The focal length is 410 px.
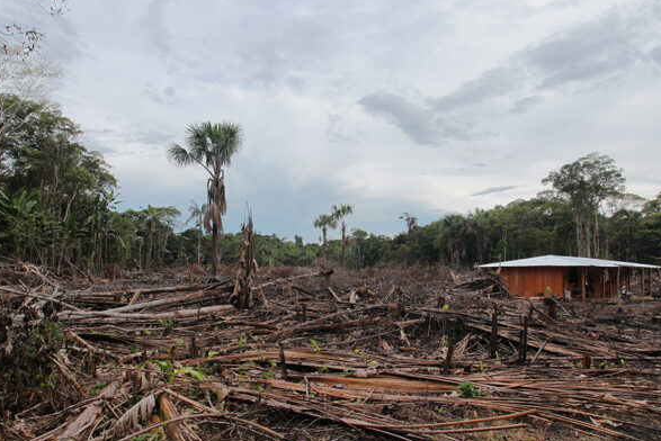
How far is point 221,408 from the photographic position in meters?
3.28

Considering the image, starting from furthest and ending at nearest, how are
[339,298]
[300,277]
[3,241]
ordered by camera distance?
[3,241], [300,277], [339,298]

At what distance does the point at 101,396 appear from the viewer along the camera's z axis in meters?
3.08

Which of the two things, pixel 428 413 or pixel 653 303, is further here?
pixel 653 303

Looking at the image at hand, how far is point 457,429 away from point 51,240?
17269 mm

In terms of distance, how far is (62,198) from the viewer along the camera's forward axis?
82.9 feet

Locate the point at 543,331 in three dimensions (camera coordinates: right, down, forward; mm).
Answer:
(3395, 1805, 6877)

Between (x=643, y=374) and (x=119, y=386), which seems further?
(x=643, y=374)

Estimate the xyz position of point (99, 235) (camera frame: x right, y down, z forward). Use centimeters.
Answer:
(-1232, 83, 2080)

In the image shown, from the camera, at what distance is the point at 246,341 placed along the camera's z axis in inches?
237

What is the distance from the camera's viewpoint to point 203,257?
40295 mm

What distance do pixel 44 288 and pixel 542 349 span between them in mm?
8429

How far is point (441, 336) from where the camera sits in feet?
22.7

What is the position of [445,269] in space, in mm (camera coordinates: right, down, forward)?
(5523, 2442, 20535)

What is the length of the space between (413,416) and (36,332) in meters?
3.21

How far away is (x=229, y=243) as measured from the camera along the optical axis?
149 feet

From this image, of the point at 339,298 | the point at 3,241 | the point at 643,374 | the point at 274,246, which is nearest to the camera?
the point at 643,374

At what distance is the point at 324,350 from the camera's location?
5646 mm

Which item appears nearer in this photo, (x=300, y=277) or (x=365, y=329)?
(x=365, y=329)

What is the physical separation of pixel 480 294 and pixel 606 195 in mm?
27126

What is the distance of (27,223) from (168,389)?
14.8 m

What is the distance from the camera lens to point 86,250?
20979 millimetres

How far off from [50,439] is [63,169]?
25560 millimetres
